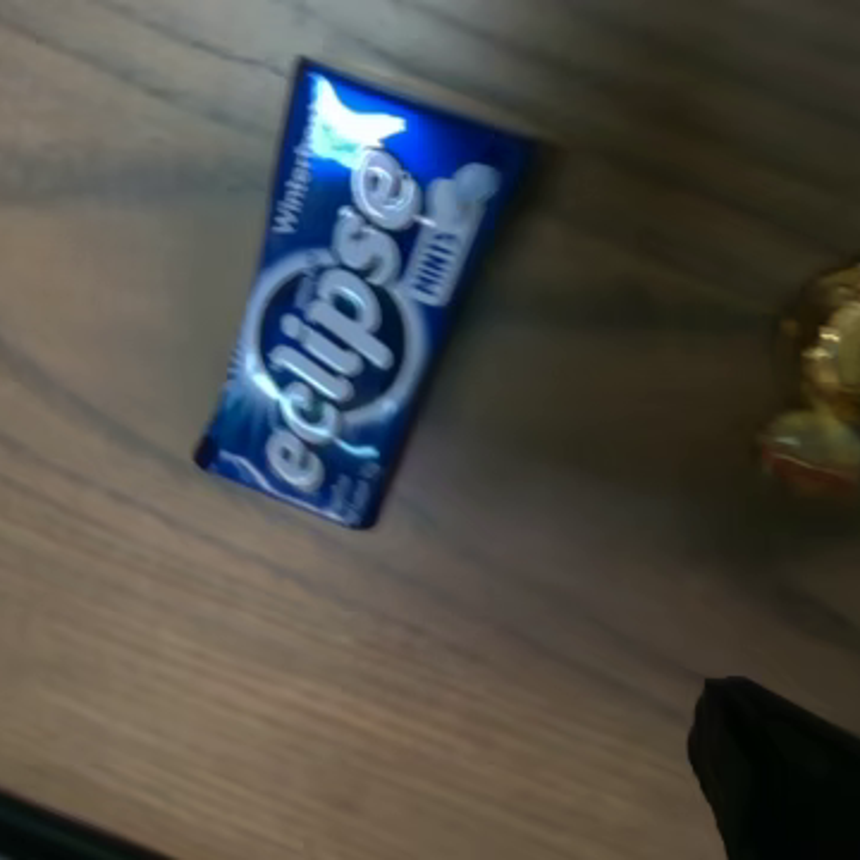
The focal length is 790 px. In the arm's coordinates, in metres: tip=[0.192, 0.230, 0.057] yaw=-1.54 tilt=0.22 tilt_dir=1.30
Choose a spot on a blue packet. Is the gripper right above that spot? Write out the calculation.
Blue packet: pixel (366, 297)
Going straight down, the gripper lands at: (415, 447)
Offset right in the image ≈ -0.008 m
Offset up in the image ≈ 0.036 m
Image right, in the arm's axes = (cos(yaw), sin(yaw)) = (cos(-1.54), sin(-1.54)) = (0.031, -1.000)
Image up, in the arm's axes = (-sin(yaw), cos(yaw)) = (1.000, 0.031)
Move = offset right × image right + offset up × image up = -0.008 × (0.031, -1.000) + 0.036 × (1.000, 0.031) = (0.036, 0.009) m
Target = tip + move = (0.192, 0.230) + (0.036, 0.009) = (0.228, 0.239) m
Length of the move = √(0.036² + 0.009²) = 0.037 m
Lined up (within 0.02 m)? 0.037 ≥ 0.02, so no
